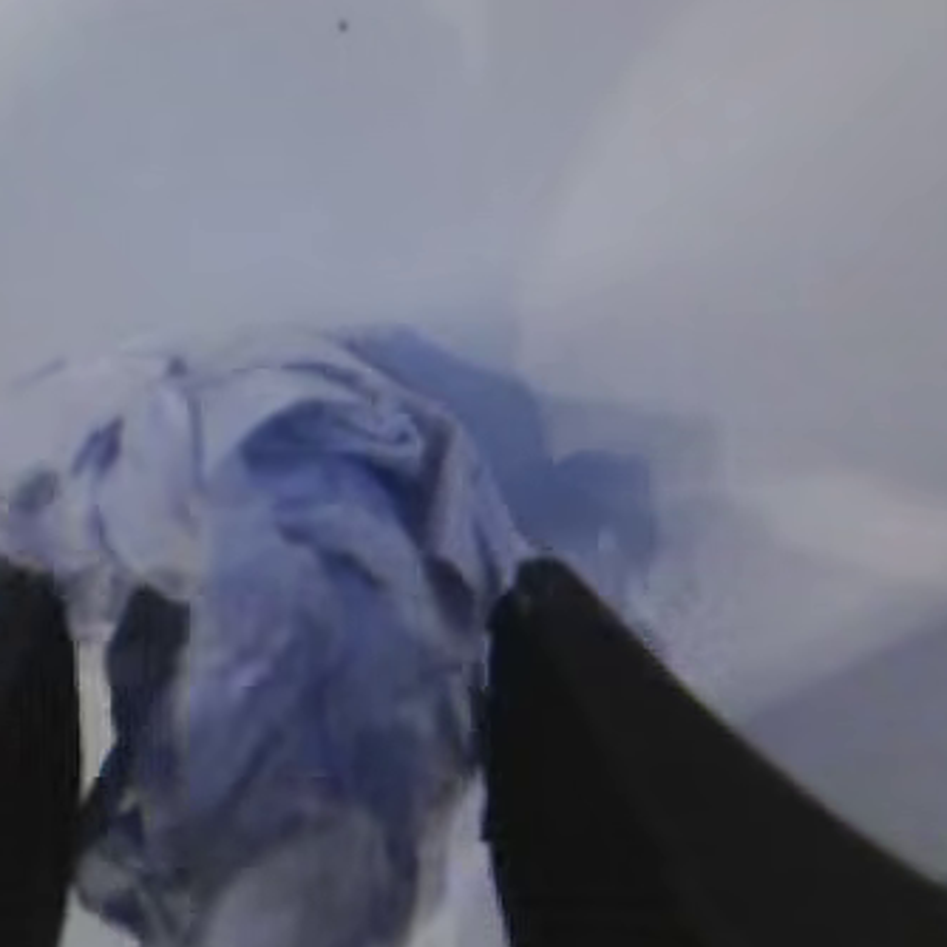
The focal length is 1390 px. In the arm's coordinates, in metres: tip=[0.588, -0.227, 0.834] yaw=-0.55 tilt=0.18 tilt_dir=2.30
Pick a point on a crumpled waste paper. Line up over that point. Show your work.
Crumpled waste paper: pixel (310, 511)
Spot straight below the gripper: (275, 607)
Offset right in the image ~ 0.005 m
Offset up in the image ~ 0.017 m
Image right, in the arm's axes = (cos(yaw), sin(yaw)) = (cos(-0.55), sin(-0.55)) = (0.853, -0.523)
Image up, in the arm's axes = (-sin(yaw), cos(yaw)) = (0.523, 0.853)
Move = offset right * image right + offset up * image up = 0.005 * (0.853, -0.523) + 0.017 * (0.523, 0.853) = (0.013, 0.012) m
Target = tip + move = (0.588, -0.227) + (0.013, 0.012) = (0.601, -0.215) m
Distance to move = sqrt(0.013**2 + 0.012**2) = 0.018 m
Already lined up (within 0.02 m)? 0.018 < 0.02, so yes
